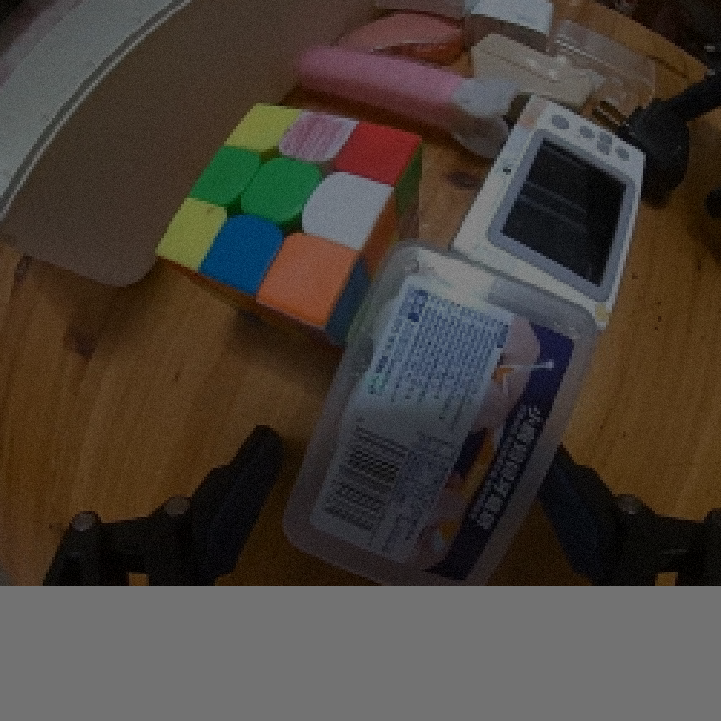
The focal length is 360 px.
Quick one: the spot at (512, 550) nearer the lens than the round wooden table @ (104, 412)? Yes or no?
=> yes
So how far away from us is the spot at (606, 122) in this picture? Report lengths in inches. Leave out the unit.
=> 5.3
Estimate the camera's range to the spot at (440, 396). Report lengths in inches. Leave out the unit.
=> 2.8
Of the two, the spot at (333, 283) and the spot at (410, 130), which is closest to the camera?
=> spot at (333, 283)
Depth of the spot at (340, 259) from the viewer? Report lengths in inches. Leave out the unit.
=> 3.0
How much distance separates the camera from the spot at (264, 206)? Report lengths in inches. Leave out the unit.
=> 3.2
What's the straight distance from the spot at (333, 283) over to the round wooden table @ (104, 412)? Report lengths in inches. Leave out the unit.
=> 5.6
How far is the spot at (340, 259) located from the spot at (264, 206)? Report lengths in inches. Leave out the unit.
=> 0.9
